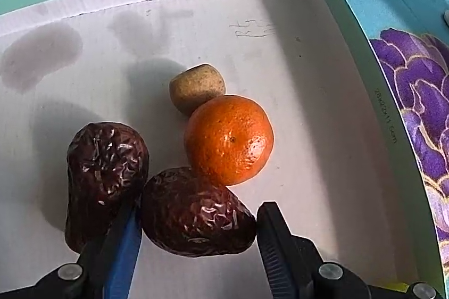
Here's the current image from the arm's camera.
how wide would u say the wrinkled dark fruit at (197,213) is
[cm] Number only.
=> 4.0
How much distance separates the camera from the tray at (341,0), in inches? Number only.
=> 6.0
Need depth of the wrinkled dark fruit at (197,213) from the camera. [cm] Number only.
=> 10.7
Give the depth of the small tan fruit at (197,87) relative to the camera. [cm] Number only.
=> 14.0
